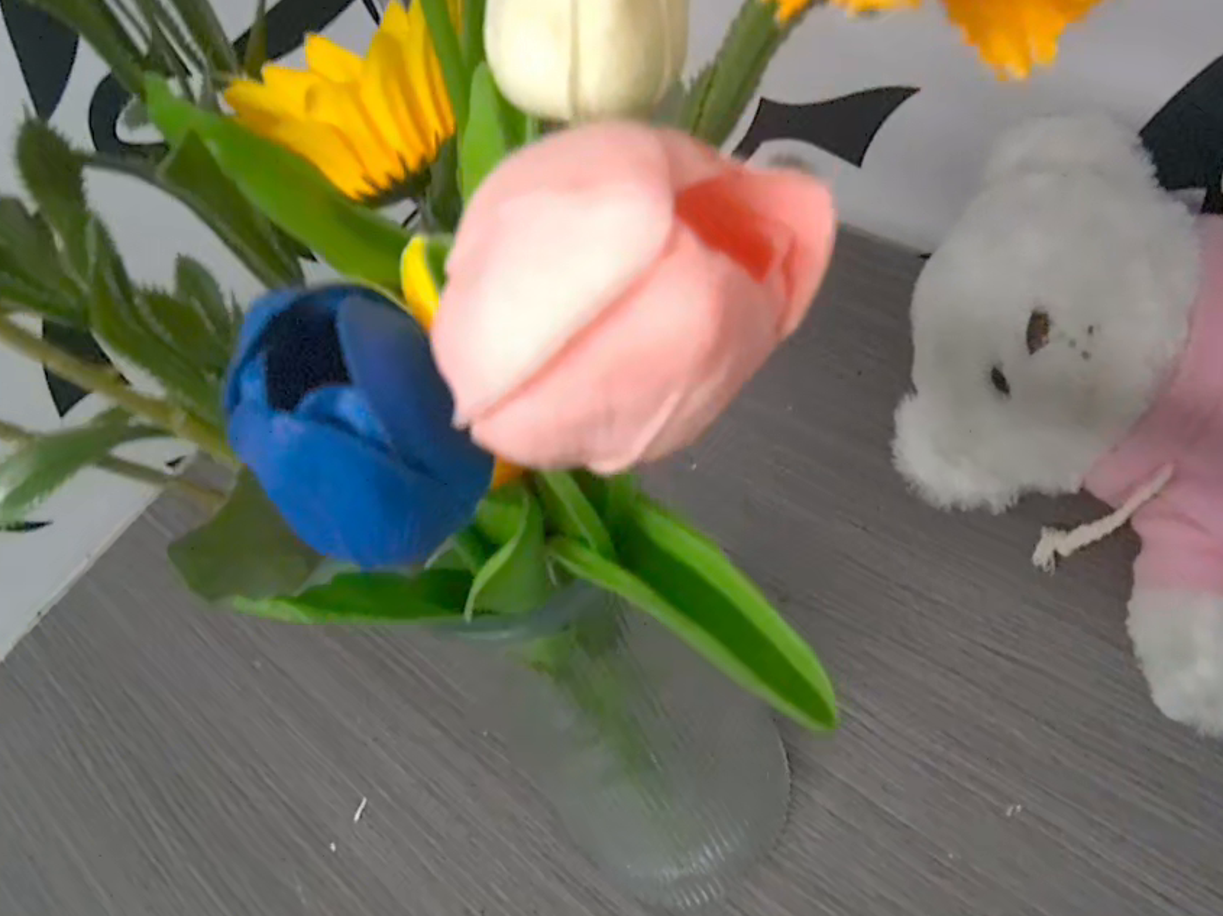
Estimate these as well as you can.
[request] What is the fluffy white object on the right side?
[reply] It is a stuffed toy animal wearing a pink top.
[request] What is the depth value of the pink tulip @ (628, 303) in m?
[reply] about 0.09 metres
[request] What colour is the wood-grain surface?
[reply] Dark grey
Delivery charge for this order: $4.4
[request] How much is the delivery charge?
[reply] The delivery charge is $4.4.
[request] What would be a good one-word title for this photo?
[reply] Flowers
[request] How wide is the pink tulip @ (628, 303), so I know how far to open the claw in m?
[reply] about 0.03 metres
